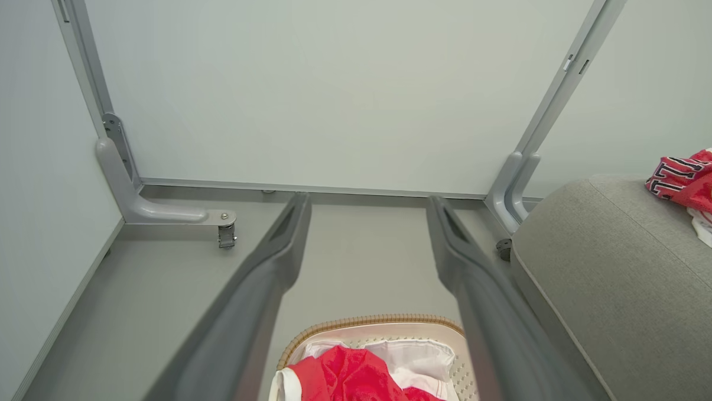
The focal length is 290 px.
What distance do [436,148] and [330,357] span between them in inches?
21.25

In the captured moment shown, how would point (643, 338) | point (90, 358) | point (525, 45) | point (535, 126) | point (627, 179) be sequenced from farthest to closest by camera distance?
point (535, 126) > point (525, 45) > point (627, 179) > point (90, 358) > point (643, 338)

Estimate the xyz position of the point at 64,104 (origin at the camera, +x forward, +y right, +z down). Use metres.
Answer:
(0.385, -0.411, -0.134)

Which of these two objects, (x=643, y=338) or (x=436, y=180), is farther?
(x=436, y=180)

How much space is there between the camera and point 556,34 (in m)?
0.593

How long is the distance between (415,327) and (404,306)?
174mm

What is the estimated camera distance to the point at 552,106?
2.333 feet

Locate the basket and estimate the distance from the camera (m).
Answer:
(371,323), 0.435 m

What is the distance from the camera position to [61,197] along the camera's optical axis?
399 mm

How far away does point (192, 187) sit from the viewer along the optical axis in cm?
70.4

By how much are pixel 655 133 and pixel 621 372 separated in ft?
2.612

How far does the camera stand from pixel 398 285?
2.166ft

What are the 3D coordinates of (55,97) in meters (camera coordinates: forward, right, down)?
(0.369, -0.409, -0.139)

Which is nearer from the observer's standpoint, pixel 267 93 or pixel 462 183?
pixel 267 93

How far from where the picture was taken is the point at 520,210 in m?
0.855

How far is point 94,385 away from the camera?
429mm

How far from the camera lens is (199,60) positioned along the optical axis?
0.521 metres

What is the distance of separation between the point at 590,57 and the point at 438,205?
826 mm
